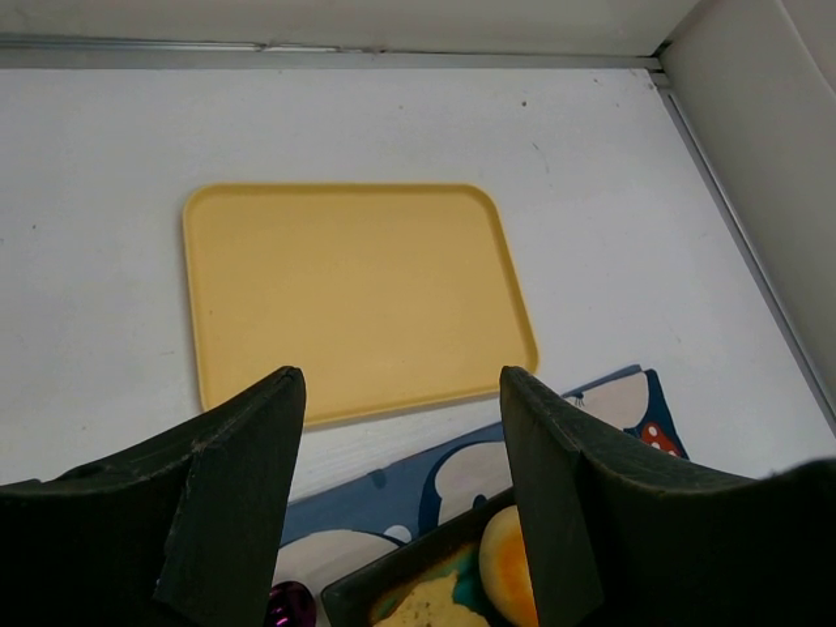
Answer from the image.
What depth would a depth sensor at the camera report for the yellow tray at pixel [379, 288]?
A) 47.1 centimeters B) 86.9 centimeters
A)
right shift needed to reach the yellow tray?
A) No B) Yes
A)
